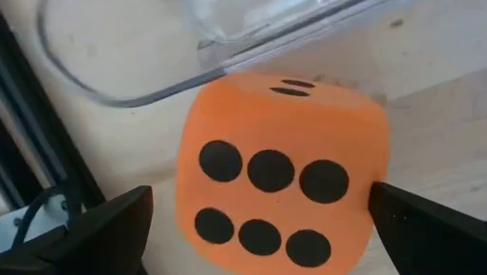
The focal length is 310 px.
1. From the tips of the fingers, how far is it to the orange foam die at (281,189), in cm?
About 0.8 centimetres.
